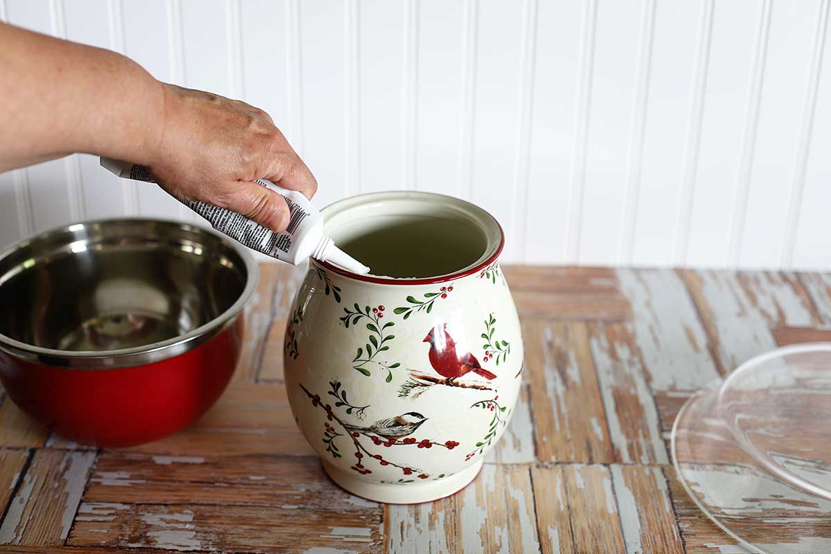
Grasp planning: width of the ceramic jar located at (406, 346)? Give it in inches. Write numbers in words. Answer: six inches
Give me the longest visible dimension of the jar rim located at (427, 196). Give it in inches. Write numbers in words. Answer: five inches
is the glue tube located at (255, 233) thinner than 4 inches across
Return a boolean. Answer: true
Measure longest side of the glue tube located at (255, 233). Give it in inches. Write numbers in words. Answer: seven inches
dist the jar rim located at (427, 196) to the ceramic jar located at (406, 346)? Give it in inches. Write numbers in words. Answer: five inches
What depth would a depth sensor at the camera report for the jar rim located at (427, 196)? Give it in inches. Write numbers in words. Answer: thirty-five inches
